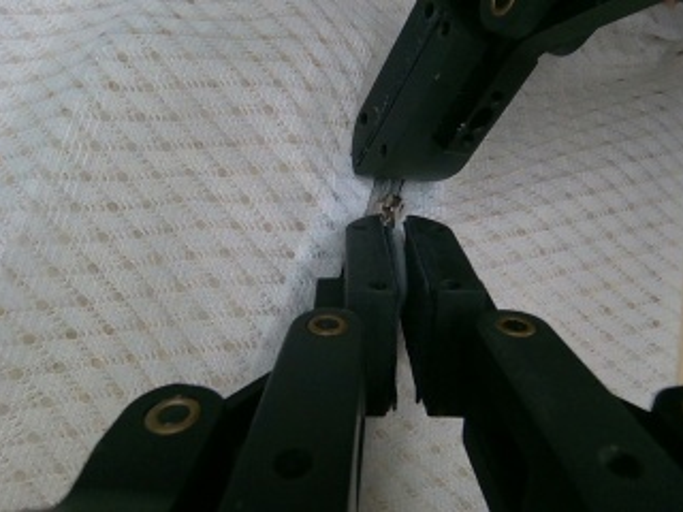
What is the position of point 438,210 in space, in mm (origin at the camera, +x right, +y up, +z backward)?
(25, 12, -120)

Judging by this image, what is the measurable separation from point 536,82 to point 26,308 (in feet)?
0.473

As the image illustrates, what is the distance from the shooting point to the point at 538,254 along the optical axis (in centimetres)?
12.0

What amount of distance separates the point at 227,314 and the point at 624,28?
0.149 metres

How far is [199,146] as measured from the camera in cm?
11.4

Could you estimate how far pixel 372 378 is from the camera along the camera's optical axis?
0.071m

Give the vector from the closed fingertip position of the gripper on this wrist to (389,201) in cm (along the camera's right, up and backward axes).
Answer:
(-0.3, 1.5, -0.1)

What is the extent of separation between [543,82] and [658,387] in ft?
0.298

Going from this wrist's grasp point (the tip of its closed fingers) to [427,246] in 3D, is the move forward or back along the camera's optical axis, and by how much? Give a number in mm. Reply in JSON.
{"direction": "back", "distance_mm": 29}

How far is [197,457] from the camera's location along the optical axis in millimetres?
50

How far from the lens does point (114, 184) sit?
108 millimetres

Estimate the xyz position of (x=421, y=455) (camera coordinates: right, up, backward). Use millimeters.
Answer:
(18, -45, -104)

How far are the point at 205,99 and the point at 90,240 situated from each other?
0.140 ft

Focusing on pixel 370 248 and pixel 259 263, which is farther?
pixel 259 263

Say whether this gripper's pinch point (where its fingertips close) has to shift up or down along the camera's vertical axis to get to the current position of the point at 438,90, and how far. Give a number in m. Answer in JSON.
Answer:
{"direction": "up", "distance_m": 0.035}

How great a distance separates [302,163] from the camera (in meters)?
0.118

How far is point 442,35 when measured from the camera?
8.6 centimetres

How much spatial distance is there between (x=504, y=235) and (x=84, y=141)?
10.5 centimetres

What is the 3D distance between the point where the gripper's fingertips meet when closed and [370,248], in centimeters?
3.1

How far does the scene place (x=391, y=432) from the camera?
0.104m

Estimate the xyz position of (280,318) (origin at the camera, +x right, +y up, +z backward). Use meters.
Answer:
(-0.014, -0.015, -0.109)

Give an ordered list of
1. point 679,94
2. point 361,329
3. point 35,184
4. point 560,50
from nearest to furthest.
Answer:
point 361,329 < point 560,50 < point 35,184 < point 679,94

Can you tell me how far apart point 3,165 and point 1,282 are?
0.027 m

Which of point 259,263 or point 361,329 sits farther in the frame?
point 259,263

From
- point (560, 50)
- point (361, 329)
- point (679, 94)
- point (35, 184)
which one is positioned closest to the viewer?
point (361, 329)

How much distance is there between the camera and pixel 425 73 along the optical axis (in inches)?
3.59

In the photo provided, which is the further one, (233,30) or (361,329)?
(233,30)
